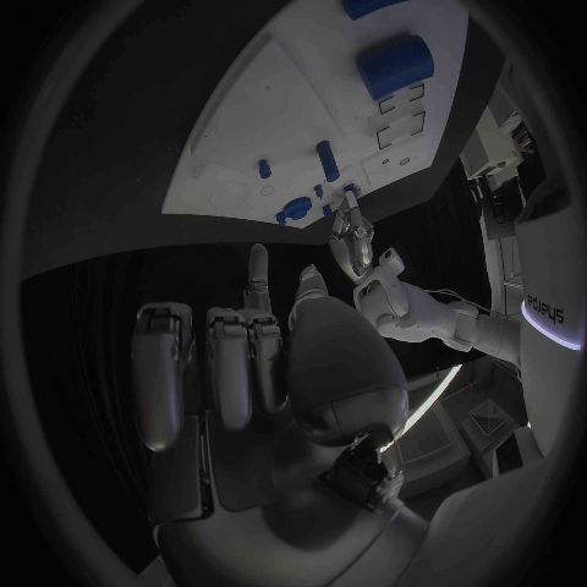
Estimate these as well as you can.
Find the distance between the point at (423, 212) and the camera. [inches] ~39.1 inches
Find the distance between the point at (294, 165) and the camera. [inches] ~7.4 inches
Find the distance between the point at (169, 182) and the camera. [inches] ~6.0 inches
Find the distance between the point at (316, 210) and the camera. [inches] ~15.5 inches
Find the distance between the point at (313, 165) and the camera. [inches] ~7.8 inches
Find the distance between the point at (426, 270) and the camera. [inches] ~40.4 inches
